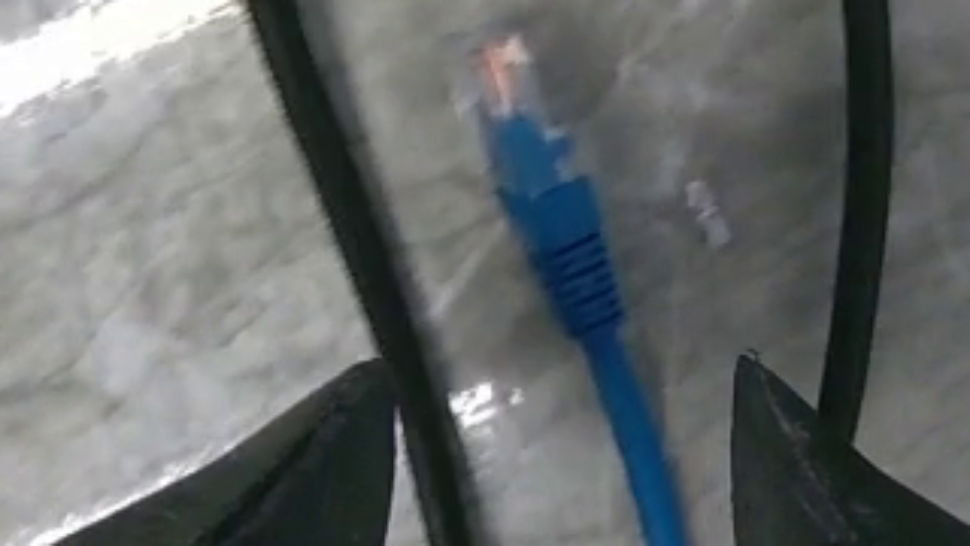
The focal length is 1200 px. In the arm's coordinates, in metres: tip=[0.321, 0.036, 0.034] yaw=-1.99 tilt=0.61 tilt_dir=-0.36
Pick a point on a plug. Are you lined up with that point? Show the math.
Plug: at (516, 150)
Going straight down, the gripper lands at: (569, 340)
Offset right in the image: about -0.007 m
Offset up in the image: about 0.028 m
Image right, in the arm's axes = (cos(yaw), sin(yaw)) = (cos(-1.99), sin(-1.99)) = (-0.407, -0.913)
Image up, in the arm's axes = (-sin(yaw), cos(yaw)) = (0.913, -0.407)
Move = offset right * image right + offset up * image up = -0.007 * (-0.407, -0.913) + 0.028 * (0.913, -0.407) = (0.028, -0.005) m
New position = tip + move = (0.321, 0.036) + (0.028, -0.005) = (0.349, 0.031) m
Length of the move = sqrt(0.028^2 + (-0.005)^2) = 0.028 m
Lined up (within 0.02 m)? 0.028 >= 0.02, so no
